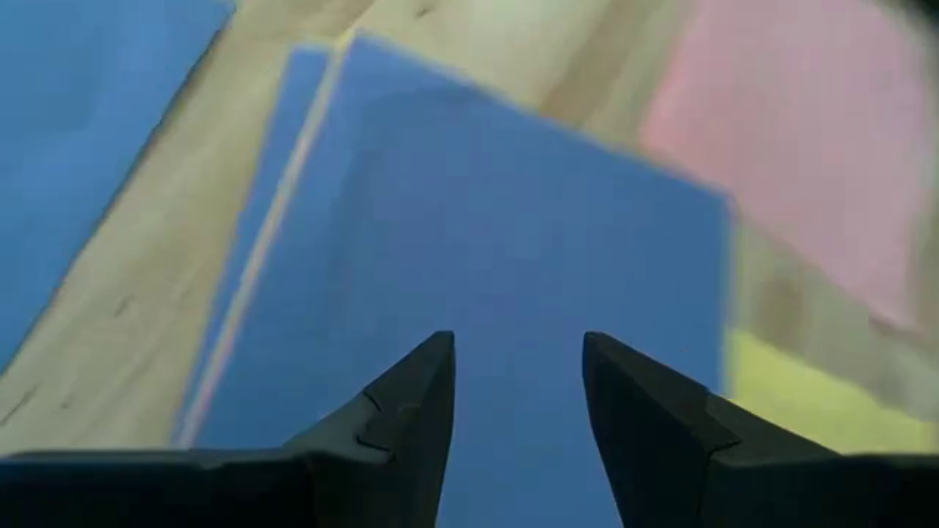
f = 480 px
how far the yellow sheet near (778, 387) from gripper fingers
about 22.4 centimetres
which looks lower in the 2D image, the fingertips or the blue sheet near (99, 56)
the fingertips
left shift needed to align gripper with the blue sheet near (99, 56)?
yes
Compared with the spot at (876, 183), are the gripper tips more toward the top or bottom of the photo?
bottom
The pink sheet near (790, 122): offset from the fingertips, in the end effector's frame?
right by 21.0 centimetres, up by 3.9 centimetres, forward by 24.7 centimetres
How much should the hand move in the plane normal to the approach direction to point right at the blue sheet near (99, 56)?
left by 15.6 centimetres, up by 7.0 centimetres
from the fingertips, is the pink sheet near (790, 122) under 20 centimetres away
no
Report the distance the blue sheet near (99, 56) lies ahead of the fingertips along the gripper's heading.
about 10.2 centimetres
